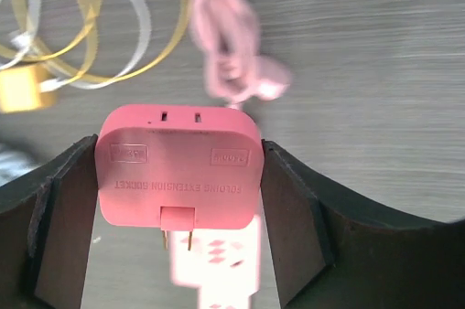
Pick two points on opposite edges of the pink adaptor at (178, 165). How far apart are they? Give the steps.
Actual span ~ 5.1 cm
Edge pixels: (176, 230), (181, 106)
Span in the image = sqrt((181 - 176)**2 + (230 - 106)**2) = 124 px
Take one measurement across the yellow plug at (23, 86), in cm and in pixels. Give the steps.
Actual span ~ 4.3 cm
Edge pixels: (19, 66), (28, 110)
Span in the image = sqrt((28 - 19)**2 + (110 - 66)**2) = 45 px
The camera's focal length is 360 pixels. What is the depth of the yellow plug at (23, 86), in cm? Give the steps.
Depth = focal length * actual span / span in the image = 360 * 4.3 / 45 = 34.4 cm
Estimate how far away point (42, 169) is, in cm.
10.5
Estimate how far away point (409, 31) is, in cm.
26.6
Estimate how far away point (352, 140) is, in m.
0.290
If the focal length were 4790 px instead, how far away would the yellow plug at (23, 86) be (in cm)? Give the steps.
Depth = focal length * actual span / span in the image = 4790 * 4.3 / 45 = 457.7 cm
